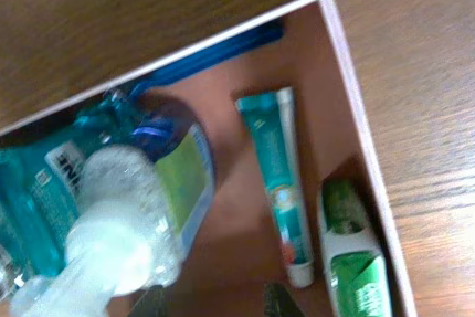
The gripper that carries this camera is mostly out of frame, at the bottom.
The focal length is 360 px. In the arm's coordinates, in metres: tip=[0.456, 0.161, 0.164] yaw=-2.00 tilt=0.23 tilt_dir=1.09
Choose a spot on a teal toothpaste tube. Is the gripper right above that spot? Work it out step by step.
Teal toothpaste tube: at (266, 108)
Spot straight below the gripper: (262, 130)
Error right in the picture ≈ 0.001 m
Error up in the picture ≈ 0.014 m
Picture right, in the arm's axes = (cos(yaw), sin(yaw)) = (cos(-2.00), sin(-2.00)) = (-0.416, -0.909)
Picture up, in the arm's axes = (-sin(yaw), cos(yaw)) = (0.909, -0.416)
Move = error right · picture right + error up · picture up = 0.001 · (-0.416, -0.909) + 0.014 · (0.909, -0.416) = (0.012, -0.007) m
New position = tip + move = (0.456, 0.161) + (0.012, -0.007) = (0.468, 0.154) m
Length of the move = √(0.012² + (-0.007)²) = 0.014 m
Lined up (within 0.02 m)? 0.014 < 0.02, so yes
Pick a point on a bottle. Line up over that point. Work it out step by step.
Bottle: at (16, 194)
Spot straight below the gripper: (262, 130)
Error right in the picture ≈ -0.096 m
Error up in the picture ≈ -0.001 m
Picture right, in the arm's axes = (cos(yaw), sin(yaw)) = (cos(-2.00), sin(-2.00)) = (-0.416, -0.909)
Picture up, in the arm's axes = (-sin(yaw), cos(yaw)) = (0.909, -0.416)
Move = error right · picture right + error up · picture up = -0.096 · (-0.416, -0.909) + (-0.001) · (0.909, -0.416) = (0.039, 0.088) m
New position = tip + move = (0.456, 0.161) + (0.039, 0.088) = (0.495, 0.249) m
Length of the move = √(0.039² + 0.088²) = 0.096 m
Already lined up (within 0.02 m)? 0.096 ≥ 0.02, so no
